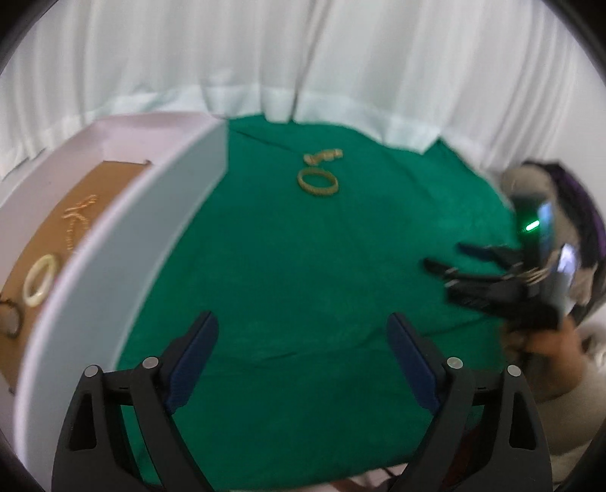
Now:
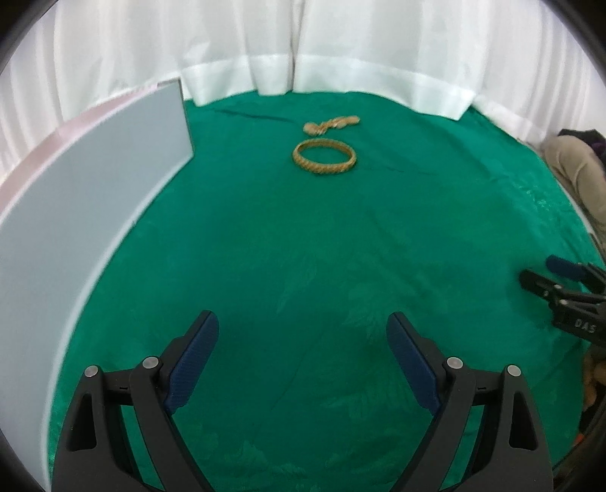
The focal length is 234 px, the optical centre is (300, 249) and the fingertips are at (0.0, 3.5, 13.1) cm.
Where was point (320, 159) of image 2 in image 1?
[315, 183]
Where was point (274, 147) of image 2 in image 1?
[283, 171]
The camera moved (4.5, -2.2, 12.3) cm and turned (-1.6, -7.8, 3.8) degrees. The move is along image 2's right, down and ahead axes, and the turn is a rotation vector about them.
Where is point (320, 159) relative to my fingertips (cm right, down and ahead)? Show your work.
Match in image 1: (315, 183)
Lens distortion: small
Corrected for the turn = (315, 183) rotated by (1.6, 7.8, -3.8) degrees = (343, 173)
Shift in x = 343 - 320 = 23 px
Pixels from centre = 343 - 300 = 43 px
Depth = (focal length * move right - pixels from centre * move ahead) / shift = (234 * 4.5 - 43 * 12.3) / 23 = (1053 - 528.9) / 23 = 524.1 / 23 = 22.8 cm
Right of the camera: about 2.1 cm
Down from the camera: about -9.3 cm
Offset = (right, down, depth) - fingertips = (2.1, -9.3, 22.8) - (0.0, 3.5, 13.1) = (2.1, -12.8, 9.7) cm
Is that point where the fingertips would close? no
